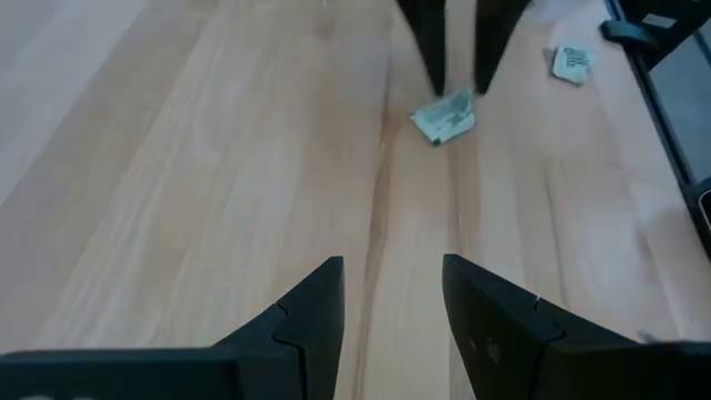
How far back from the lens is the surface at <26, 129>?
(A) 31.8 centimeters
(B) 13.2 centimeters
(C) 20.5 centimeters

(C) 20.5 centimeters

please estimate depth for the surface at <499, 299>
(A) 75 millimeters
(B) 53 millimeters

(A) 75 millimeters

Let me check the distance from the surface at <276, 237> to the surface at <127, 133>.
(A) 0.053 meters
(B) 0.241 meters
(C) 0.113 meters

(C) 0.113 meters

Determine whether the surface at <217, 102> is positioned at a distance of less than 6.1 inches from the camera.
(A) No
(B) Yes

(A) No

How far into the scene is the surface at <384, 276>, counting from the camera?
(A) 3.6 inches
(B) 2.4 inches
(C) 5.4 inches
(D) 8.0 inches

(D) 8.0 inches

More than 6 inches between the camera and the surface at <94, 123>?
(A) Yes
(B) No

(A) Yes

